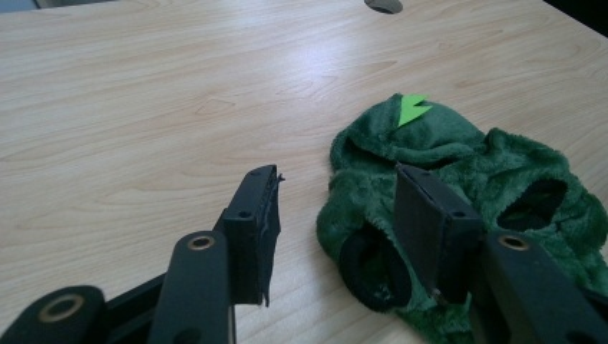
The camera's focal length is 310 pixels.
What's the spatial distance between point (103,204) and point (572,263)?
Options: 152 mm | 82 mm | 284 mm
284 mm
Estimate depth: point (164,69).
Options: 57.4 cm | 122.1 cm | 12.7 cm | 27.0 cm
27.0 cm
